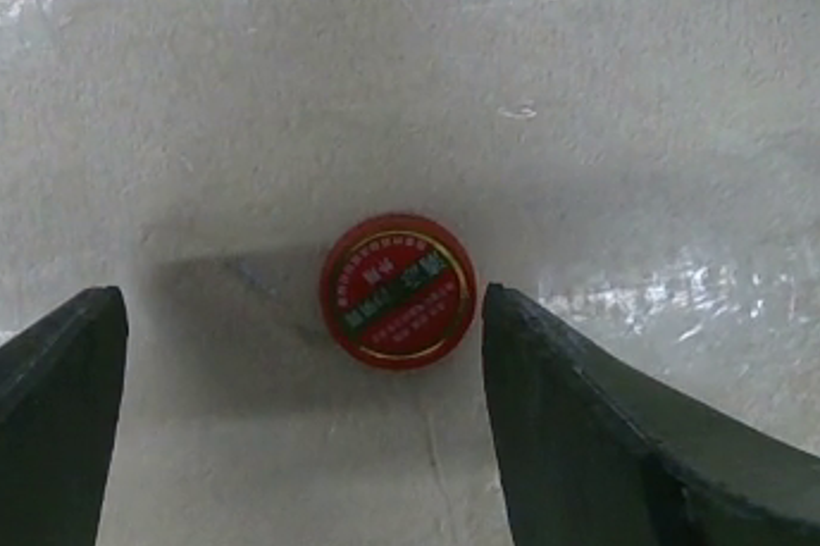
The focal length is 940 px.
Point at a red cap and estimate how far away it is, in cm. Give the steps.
Position in the image: (399, 277)
Opposite edges: (320, 292), (475, 292)
Apparent size = 475 − 320 = 155 px
Physical size ≈ 2.5 cm
Distance from the camera = focal length × physical size / apparent size = 940 × 2.5 / 155 = 15.2 cm
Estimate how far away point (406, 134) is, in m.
0.156
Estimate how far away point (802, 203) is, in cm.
15.6
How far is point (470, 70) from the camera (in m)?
0.154
